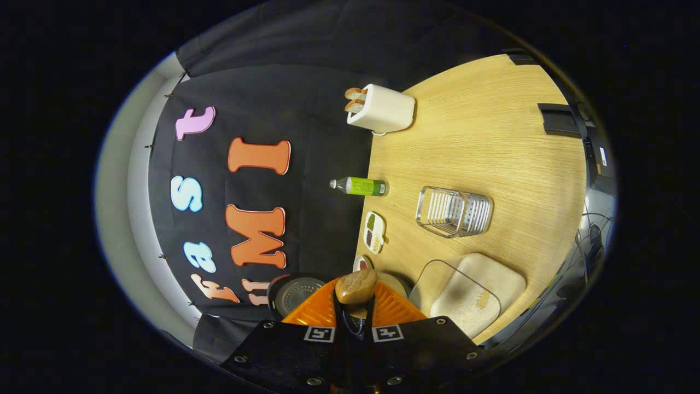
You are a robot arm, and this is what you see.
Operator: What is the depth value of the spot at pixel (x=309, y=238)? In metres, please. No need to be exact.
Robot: ~0.83 metres
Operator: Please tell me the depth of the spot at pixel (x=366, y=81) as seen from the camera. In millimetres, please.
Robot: ~705 millimetres
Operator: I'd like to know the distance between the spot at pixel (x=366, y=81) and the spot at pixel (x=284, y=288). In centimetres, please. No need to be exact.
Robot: ~108 centimetres
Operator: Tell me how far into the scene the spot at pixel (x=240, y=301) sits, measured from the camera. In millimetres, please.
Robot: ~808 millimetres
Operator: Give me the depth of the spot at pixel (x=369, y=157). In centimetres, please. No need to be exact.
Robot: ~82 centimetres
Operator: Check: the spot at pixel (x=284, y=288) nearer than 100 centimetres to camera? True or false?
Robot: true
